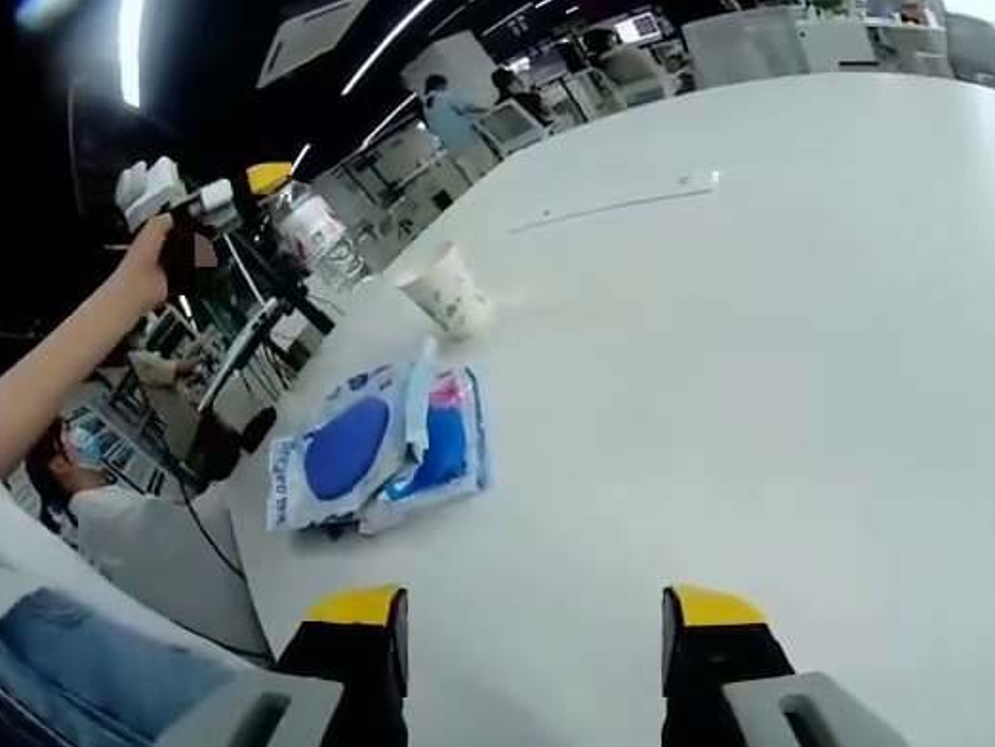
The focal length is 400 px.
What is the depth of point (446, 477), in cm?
25.4
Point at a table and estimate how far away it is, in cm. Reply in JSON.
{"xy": [811, 347], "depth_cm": 17.4}
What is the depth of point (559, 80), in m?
2.60
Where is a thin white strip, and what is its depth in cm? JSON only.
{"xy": [610, 204], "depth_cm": 41.3}
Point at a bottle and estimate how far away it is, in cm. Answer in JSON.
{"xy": [311, 229], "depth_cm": 32.1}
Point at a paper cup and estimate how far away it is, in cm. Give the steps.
Pixel: (446, 288)
Endpoints: (425, 310), (475, 281)
Size in the image = √((475 - 425)² + (310 - 281)²) = 58 px
Physical size ≈ 5.3 cm
Distance = focal length · physical size / size in the image = 400 · 5.3 / 58 = 36.6 cm
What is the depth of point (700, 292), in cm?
24.7
